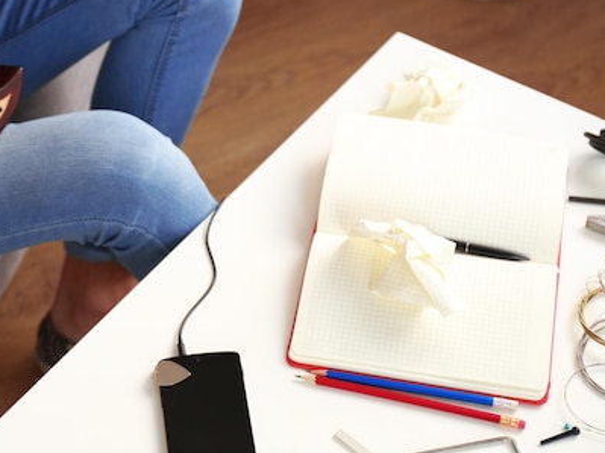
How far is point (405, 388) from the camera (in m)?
0.94
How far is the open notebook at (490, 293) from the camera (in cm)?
101.6
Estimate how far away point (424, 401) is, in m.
0.94
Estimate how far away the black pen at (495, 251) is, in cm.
102.9
